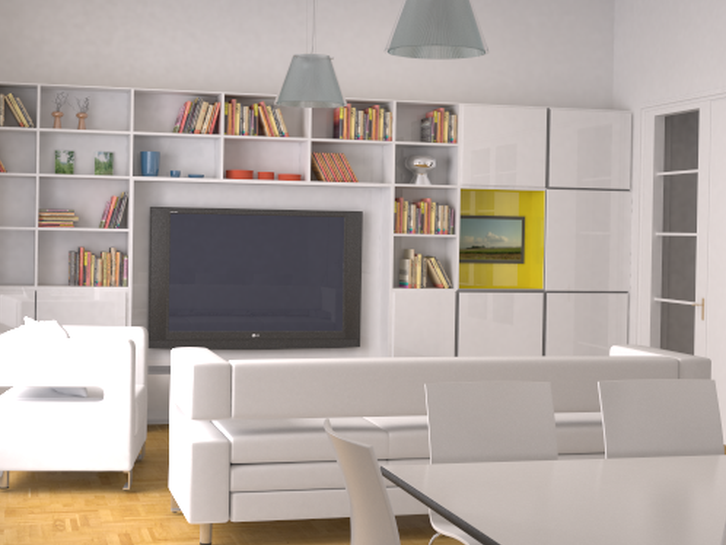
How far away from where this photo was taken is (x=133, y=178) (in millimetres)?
9506

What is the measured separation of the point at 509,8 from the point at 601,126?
124 cm

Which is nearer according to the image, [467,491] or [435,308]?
[467,491]

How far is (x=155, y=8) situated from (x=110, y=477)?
396 centimetres

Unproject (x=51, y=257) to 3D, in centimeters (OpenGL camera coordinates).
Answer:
(-232, 12, -965)

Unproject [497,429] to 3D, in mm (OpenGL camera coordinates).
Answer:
(478, -554, -4587)

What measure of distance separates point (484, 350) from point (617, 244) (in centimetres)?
142

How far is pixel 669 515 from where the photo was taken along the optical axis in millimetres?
3423

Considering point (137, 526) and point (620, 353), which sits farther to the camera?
point (620, 353)

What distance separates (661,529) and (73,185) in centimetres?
716

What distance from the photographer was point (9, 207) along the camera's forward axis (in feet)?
31.4

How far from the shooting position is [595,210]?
411 inches

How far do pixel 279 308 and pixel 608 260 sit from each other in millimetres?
2712

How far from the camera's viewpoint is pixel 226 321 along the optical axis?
391 inches

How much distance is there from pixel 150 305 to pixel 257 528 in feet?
12.3

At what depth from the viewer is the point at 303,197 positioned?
1013 centimetres

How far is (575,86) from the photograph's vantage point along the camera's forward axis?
10.8m

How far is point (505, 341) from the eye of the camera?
405 inches

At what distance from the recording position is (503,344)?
33.7 feet

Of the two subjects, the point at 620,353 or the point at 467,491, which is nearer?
the point at 467,491

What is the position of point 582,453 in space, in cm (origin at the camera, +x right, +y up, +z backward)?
(108, -89, -636)

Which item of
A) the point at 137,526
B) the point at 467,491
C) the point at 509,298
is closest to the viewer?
the point at 467,491

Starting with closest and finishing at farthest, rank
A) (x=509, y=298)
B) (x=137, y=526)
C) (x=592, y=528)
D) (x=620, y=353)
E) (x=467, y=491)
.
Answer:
1. (x=592, y=528)
2. (x=467, y=491)
3. (x=137, y=526)
4. (x=620, y=353)
5. (x=509, y=298)
